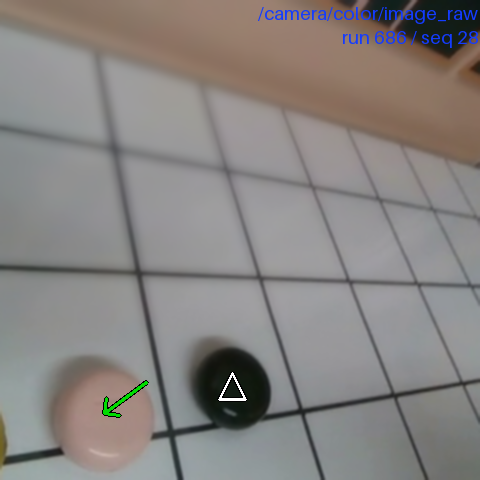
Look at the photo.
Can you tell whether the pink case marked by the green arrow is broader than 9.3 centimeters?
No.
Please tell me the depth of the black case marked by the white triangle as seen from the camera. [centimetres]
32.9
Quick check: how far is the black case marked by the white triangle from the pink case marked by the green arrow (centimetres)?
8.0
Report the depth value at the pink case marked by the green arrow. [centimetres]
27.4
